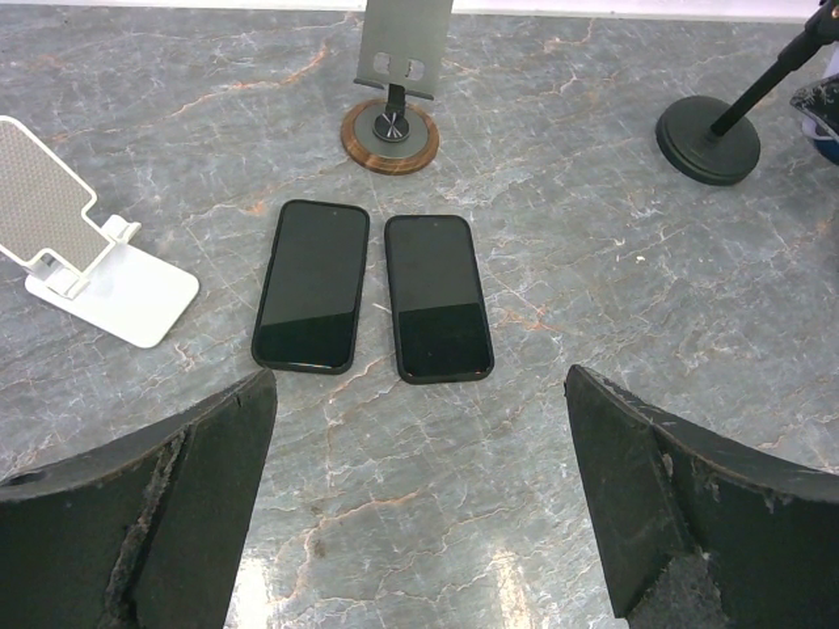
**Question:** The wooden disc located at (x=374, y=163) and the black phone located at (x=310, y=304), which one is more close to the robot fingers?
**Answer:** black phone

**Question:** Does the end effector need a leftward or rightward shift to align with the white folding stand located at (x=83, y=265)?
**Answer:** left

**Question:** Tell me whether the jaws would still fall short of the white folding stand located at (x=83, y=265) once pushed 90 mm along their axis.
**Answer:** Yes.

